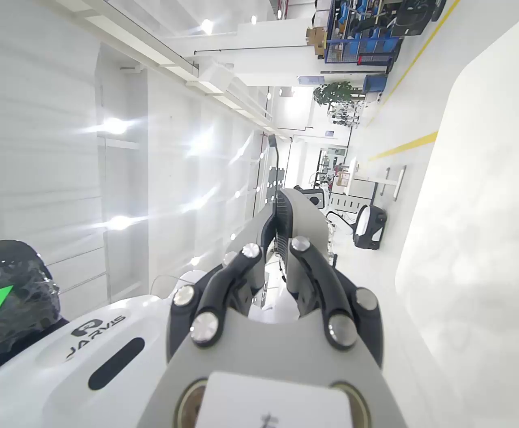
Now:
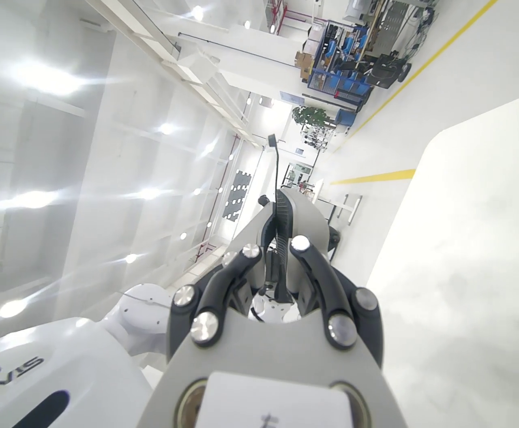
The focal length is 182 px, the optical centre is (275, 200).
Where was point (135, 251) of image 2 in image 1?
[197, 254]
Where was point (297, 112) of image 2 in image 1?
[318, 93]
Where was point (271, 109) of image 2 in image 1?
[292, 97]
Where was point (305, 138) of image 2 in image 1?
[334, 118]
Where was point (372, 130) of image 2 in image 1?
[409, 88]
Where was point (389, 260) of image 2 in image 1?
[420, 224]
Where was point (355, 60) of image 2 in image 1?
[374, 14]
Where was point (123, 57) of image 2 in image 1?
[156, 90]
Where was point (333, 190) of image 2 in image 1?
[373, 166]
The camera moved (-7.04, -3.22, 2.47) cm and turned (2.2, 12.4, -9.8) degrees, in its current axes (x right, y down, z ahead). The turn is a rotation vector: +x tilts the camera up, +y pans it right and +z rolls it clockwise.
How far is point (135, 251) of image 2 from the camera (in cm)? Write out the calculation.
In image 1: (197, 254)
Lens distortion: small
With the camera's turn undone = (197, 254) rotated by (-2.2, -12.4, 9.8) degrees = (133, 250)
Parallax in x = 133 - 135 = -2 px, too small to triangulate
Depth by eye: about 486.6 cm
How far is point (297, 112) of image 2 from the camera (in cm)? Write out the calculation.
In image 1: (318, 93)
Lens distortion: small
With the camera's turn undone = (318, 93) rotated by (-2.2, -12.4, 9.8) degrees = (293, 111)
Parallax in x = 293 - 297 = -4 px, too small to triangulate
Depth by eye: about 545.0 cm
